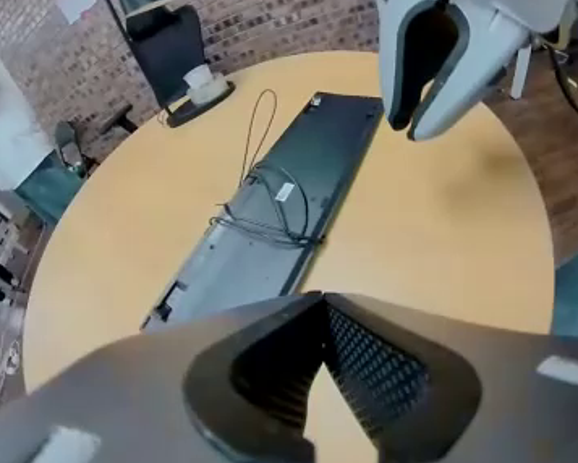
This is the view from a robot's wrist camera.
- keyboard position in the image: [274, 201]
